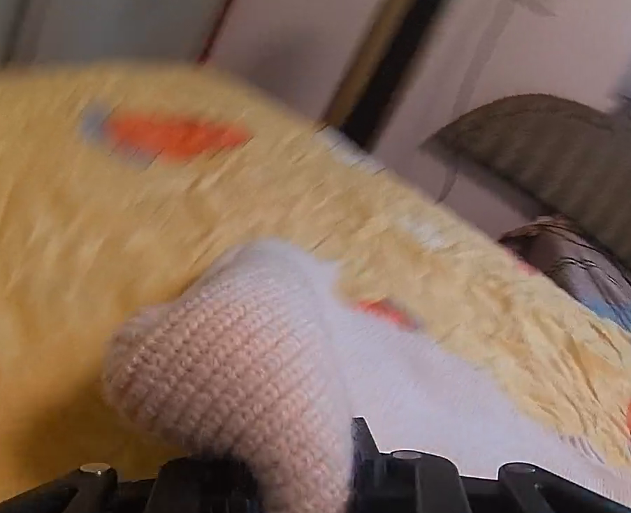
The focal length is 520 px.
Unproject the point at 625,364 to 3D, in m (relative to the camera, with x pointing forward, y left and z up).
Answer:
(0.592, -0.408, -0.132)

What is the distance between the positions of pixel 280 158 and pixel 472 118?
94.2 cm

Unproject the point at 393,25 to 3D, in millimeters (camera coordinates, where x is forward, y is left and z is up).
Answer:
(906, -145, 432)

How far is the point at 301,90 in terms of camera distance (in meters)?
1.450

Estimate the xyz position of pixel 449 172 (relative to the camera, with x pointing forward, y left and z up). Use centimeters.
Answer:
(141.4, -37.0, 23.5)

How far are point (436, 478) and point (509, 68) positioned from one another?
141.2cm

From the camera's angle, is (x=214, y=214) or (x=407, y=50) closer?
(x=214, y=214)

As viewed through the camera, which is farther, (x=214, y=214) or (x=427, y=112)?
(x=427, y=112)

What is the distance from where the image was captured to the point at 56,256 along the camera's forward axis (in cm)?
25.4

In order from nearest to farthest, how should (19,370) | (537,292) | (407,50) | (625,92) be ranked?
(19,370)
(537,292)
(407,50)
(625,92)

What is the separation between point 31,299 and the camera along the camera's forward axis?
0.725 ft

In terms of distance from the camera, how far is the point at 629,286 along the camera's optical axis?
1.163 meters

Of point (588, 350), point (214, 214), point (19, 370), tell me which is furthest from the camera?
point (588, 350)

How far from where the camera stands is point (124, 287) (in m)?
0.261

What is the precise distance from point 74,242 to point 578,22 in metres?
1.413

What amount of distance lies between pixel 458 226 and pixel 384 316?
35.1cm

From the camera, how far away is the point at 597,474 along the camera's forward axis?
0.949 ft

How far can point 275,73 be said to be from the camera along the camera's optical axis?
4.753 ft

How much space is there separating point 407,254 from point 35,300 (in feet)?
1.154

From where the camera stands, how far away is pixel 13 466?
152 mm

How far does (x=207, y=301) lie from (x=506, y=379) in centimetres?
34.4

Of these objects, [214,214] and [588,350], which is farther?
[588,350]

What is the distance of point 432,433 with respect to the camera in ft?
0.874
